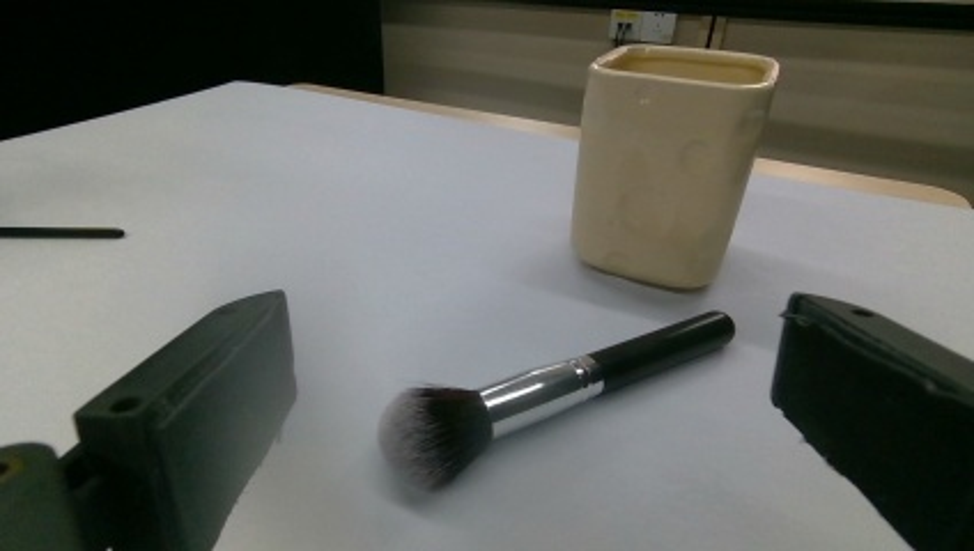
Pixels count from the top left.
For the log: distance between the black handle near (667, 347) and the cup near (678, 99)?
approx 0.107 meters
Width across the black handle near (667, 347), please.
Approximately 0.015 meters.
